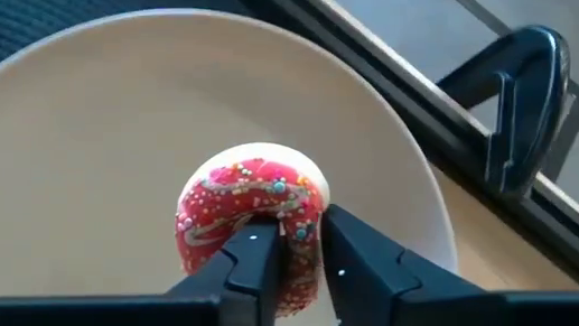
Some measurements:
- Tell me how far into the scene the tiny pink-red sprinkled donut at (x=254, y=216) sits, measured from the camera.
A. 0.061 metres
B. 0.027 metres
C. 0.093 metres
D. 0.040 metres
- C
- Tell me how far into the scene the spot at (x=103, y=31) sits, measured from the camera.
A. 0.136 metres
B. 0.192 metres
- A
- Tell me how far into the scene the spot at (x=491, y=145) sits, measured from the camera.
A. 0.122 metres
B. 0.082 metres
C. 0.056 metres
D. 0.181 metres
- D
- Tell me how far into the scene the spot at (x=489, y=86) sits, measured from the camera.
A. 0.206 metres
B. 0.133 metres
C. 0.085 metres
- A
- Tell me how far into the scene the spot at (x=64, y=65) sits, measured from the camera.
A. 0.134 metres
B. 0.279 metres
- A
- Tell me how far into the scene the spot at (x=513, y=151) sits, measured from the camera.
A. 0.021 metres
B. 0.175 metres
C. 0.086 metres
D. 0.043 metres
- B
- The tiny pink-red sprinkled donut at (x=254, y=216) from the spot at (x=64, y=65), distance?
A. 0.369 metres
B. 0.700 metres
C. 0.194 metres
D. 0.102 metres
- D
